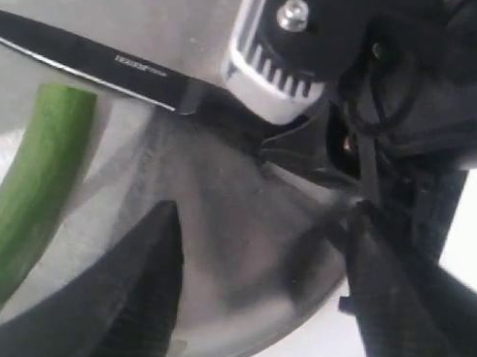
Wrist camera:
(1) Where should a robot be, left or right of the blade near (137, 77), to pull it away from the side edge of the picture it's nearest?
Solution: right
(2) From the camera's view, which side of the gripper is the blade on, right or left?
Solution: left
